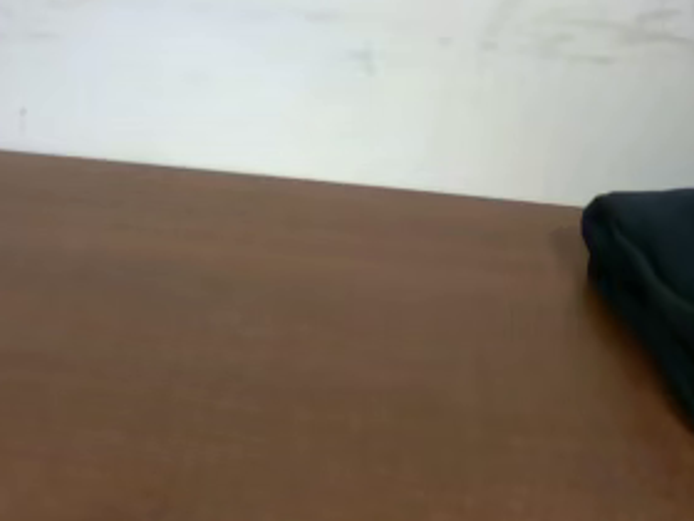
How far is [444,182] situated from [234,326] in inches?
9.46

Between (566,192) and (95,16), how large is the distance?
374 millimetres

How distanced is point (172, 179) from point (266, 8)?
0.480 feet

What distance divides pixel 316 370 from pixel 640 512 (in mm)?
173

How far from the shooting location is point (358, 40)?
0.58 meters

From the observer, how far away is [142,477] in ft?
1.15

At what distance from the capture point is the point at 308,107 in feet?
2.02

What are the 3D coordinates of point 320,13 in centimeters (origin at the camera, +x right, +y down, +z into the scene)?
(-1.7, -17.5, 58.1)

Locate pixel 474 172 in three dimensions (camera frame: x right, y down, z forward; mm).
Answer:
(99, -68, 615)

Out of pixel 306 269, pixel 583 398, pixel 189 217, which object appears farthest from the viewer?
pixel 189 217

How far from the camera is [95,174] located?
632mm

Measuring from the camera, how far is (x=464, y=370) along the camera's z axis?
421 millimetres

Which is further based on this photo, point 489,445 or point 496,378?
point 496,378

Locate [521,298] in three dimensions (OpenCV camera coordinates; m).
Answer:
(0.108, 0.024, 0.488)

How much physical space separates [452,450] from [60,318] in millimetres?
231

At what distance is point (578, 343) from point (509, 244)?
12.4cm

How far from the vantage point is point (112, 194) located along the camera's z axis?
0.60 meters

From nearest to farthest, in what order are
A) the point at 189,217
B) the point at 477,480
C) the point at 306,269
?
1. the point at 477,480
2. the point at 306,269
3. the point at 189,217

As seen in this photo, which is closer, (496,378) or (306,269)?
(496,378)

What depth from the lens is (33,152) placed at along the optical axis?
0.67 m

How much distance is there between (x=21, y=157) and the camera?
0.66 meters

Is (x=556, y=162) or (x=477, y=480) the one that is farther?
(x=556, y=162)

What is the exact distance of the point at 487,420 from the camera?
1.266 feet
